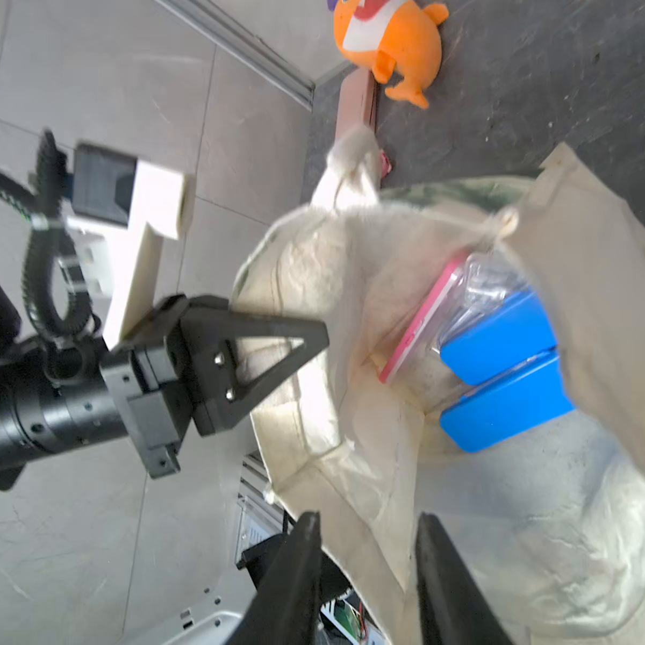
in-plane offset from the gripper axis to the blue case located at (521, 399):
12.4 centimetres to the right and 10.4 centimetres down
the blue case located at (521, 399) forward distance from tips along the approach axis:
18.7 centimetres
